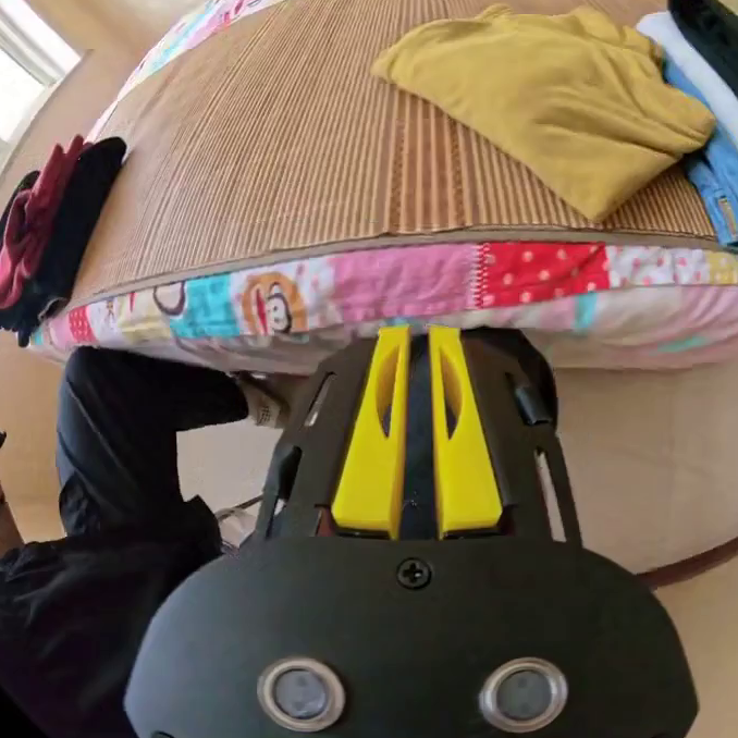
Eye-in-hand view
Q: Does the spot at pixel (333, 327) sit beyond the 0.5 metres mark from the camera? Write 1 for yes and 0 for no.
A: 0
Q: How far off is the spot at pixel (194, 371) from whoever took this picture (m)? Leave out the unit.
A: 0.782
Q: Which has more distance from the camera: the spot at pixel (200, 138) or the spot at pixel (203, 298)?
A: spot at pixel (200, 138)
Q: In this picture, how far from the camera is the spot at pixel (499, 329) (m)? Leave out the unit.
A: 0.300
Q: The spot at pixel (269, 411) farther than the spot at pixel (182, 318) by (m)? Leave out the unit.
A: 0.654
